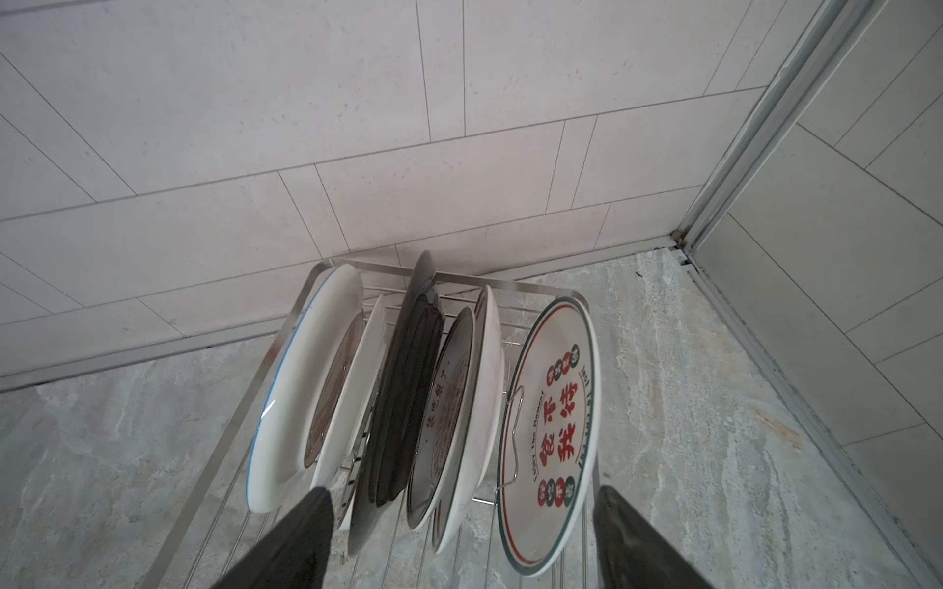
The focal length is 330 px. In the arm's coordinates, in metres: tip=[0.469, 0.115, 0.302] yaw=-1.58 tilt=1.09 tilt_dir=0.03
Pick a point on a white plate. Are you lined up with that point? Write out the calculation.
White plate: pixel (276, 459)
Spot straight below the gripper: (475, 551)
Offset right in the image ≈ -0.120 m
Offset up in the image ≈ 0.043 m
Image right, in the arm's axes = (cos(yaw), sin(yaw)) = (cos(-1.58), sin(-1.58)) = (-0.009, -1.000)
Image up, in the arm's axes = (-sin(yaw), cos(yaw)) = (1.000, -0.009)
Move = offset right × image right + offset up × image up = -0.120 × (-0.009, -1.000) + 0.043 × (1.000, -0.009) = (0.044, 0.120) m
Goal = tip + move = (0.469, 0.115) + (0.044, 0.120) = (0.513, 0.235) m
Length of the move = √(0.044² + 0.120²) = 0.128 m
Lined up (within 0.02 m)? 0.128 ≥ 0.02, so no
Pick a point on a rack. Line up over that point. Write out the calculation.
Rack: pixel (214, 532)
Spot straight below the gripper: (475, 551)
Offset right in the image ≈ -0.270 m
Offset up in the image ≈ 0.020 m
Image right, in the arm's axes = (cos(yaw), sin(yaw)) = (cos(-1.58), sin(-1.58)) = (-0.009, -1.000)
Image up, in the arm's axes = (-sin(yaw), cos(yaw)) = (1.000, -0.009)
Move = offset right × image right + offset up × image up = -0.270 × (-0.009, -1.000) + 0.020 × (1.000, -0.009) = (0.022, 0.270) m
Goal = tip + move = (0.469, 0.115) + (0.022, 0.270) = (0.491, 0.385) m
Length of the move = √(0.022² + 0.270²) = 0.271 m
Lined up before moving (within 0.02 m)? 0.271 ≥ 0.02, so no
